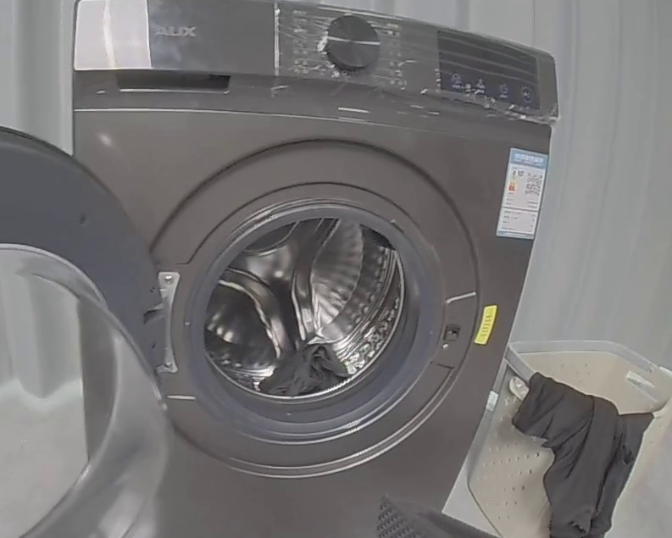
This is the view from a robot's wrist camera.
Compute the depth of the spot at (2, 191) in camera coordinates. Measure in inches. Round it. 9 in
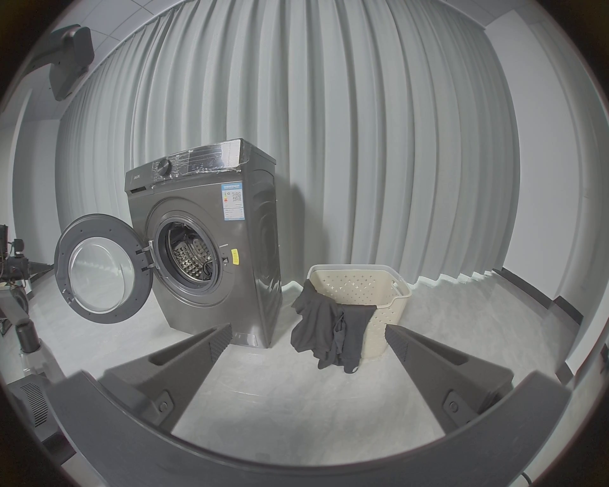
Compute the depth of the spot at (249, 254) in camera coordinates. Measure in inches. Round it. 20 in
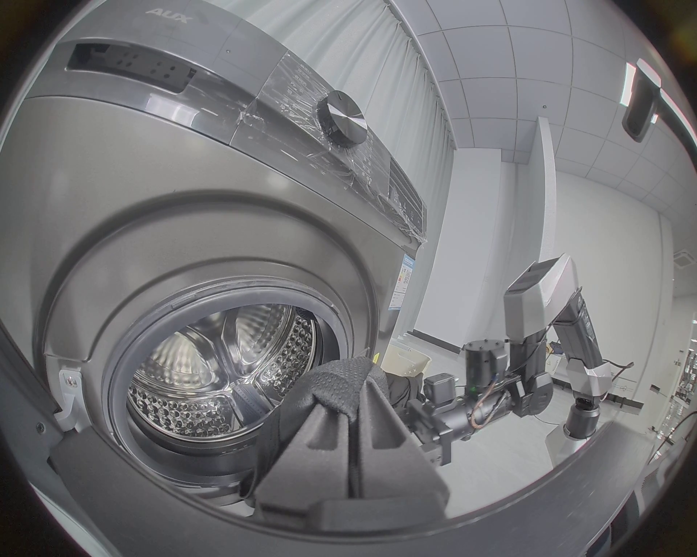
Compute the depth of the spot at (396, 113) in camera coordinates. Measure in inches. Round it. 43 in
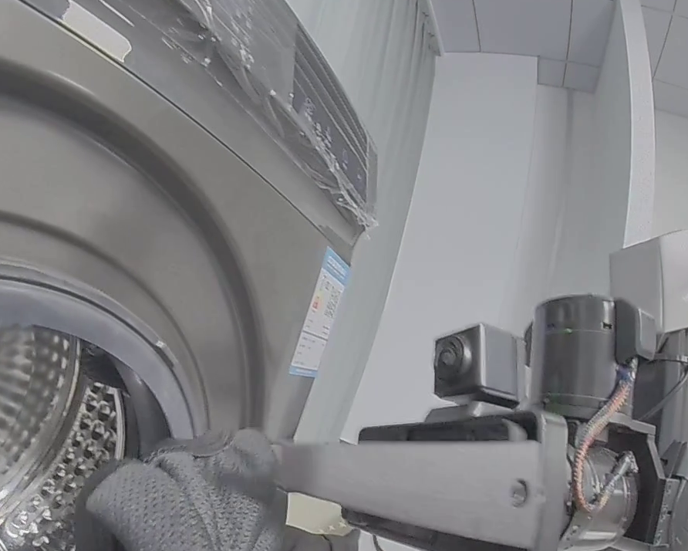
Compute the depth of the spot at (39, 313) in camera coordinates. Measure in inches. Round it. 5 in
